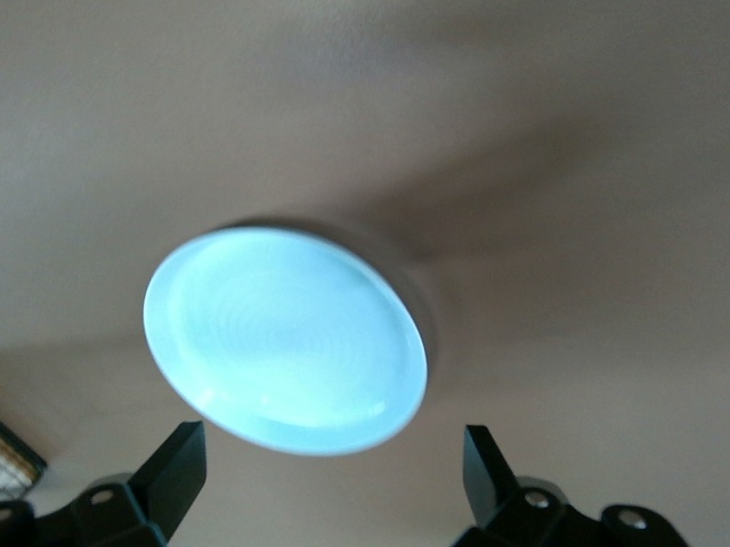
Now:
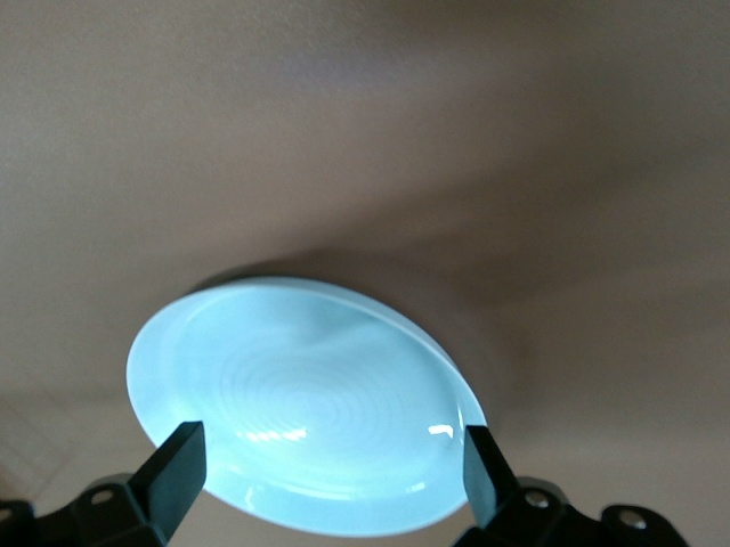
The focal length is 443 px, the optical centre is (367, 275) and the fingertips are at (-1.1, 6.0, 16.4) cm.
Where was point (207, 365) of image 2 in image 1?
[207, 308]
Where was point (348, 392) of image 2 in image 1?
[323, 331]
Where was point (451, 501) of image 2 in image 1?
[404, 417]
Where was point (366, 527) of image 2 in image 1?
[337, 446]
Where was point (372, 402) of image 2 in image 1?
[339, 339]
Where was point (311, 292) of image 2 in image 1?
[304, 242]
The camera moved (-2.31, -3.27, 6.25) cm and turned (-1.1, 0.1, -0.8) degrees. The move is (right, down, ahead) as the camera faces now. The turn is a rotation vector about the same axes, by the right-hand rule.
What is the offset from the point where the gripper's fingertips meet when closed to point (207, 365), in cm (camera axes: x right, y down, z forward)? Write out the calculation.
In image 1: (207, 308)
Lens distortion: small
Without the rotation = (207, 308) rotated by (1.1, -0.1, 0.8) degrees = (206, 297)
Disparity in y = 297 - 365 = -68 px
Pixels from centre = 297 - 275 = 22 px
Depth = (focal length * move down - pixels from centre * move ahead) / disparity = (443 * (-3.27) - 22 * 6.25) / (-68) = (-1448.61 - 137.5) / (-68) = -1586.11 / (-68) = 23.3 cm
Right of the camera: about -8.6 cm
Down from the camera: about 4.8 cm
Offset = (right, down, depth) - fingertips = (-8.6, 4.8, 23.3) - (-1.1, 6.0, 16.4) = (-7.5, -1.2, 6.9) cm
Would closing now pinch that exact spot? no
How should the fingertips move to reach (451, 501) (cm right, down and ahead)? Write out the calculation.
In image 1: (404, 417)
Lens distortion: small
Without the rotation = (404, 417) rotated by (1.1, -0.1, 0.8) degrees = (401, 408)
Disparity in y = 408 - 501 = -93 px
Pixels from centre = 408 - 275 = 133 px
Depth = (focal length * move down - pixels from centre * move ahead) / disparity = (443 * (-3.27) - 133 * 6.25) / (-93) = (-1448.61 - 831.25) / (-93) = -2279.86 / (-93) = 24.5 cm
Right of the camera: about 4.6 cm
Down from the camera: about 12.7 cm
Offset = (right, down, depth) - fingertips = (4.6, 12.7, 24.5) - (-1.1, 6.0, 16.4) = (5.7, 6.7, 8.1) cm
Would closing now pinch that exact spot? no
